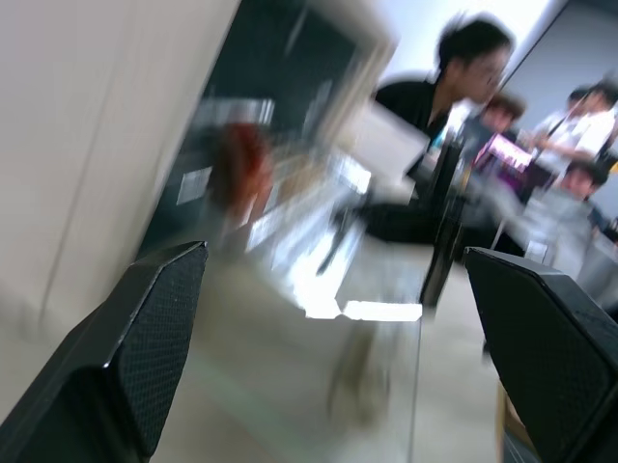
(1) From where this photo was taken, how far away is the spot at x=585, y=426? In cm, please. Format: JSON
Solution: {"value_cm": 6.1}
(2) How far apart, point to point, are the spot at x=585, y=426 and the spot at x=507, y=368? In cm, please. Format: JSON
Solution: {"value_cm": 2.1}
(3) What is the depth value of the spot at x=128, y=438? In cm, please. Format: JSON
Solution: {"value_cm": 6.4}
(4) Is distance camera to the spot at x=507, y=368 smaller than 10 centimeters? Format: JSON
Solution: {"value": true}
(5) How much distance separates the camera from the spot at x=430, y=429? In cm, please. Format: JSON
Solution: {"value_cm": 28.4}
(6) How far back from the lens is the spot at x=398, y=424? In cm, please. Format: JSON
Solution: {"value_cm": 27.2}
